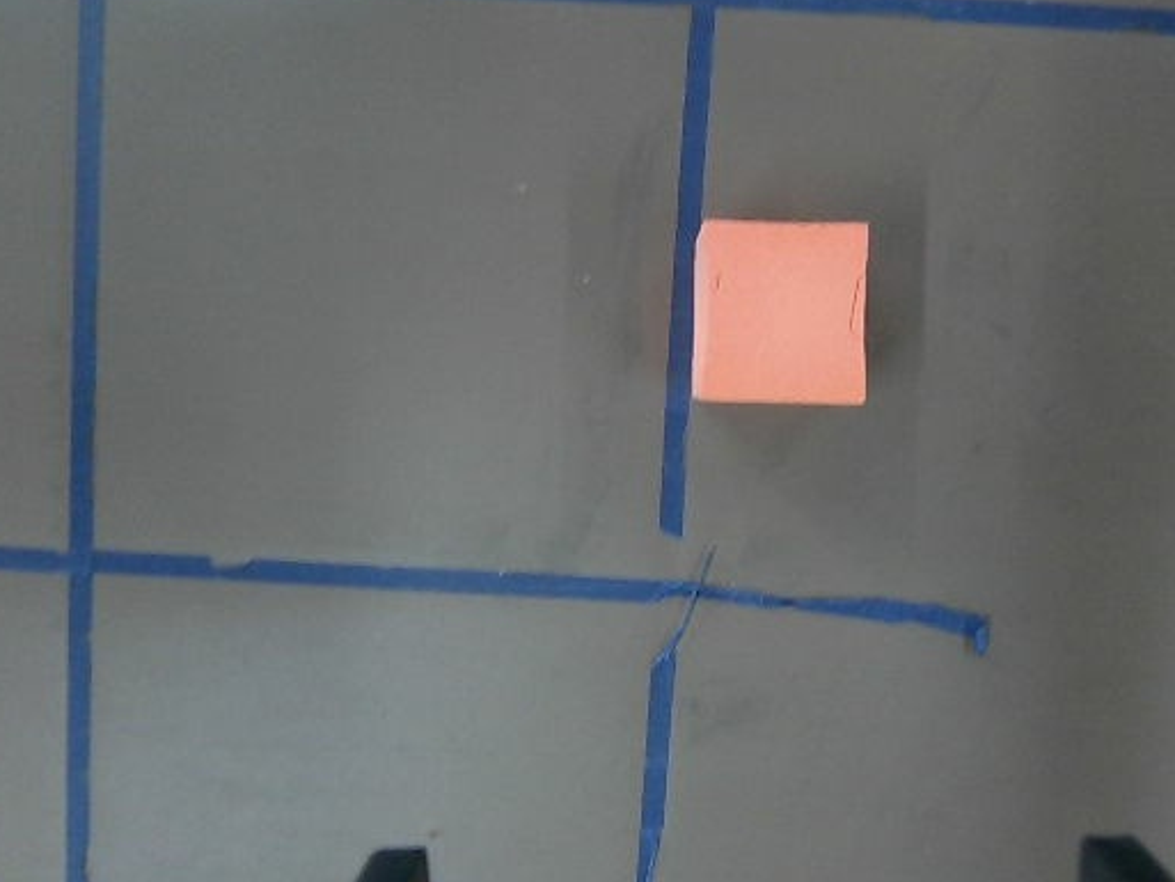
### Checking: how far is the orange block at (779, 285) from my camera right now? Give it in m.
~0.373 m.

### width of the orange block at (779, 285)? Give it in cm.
~6.0 cm.

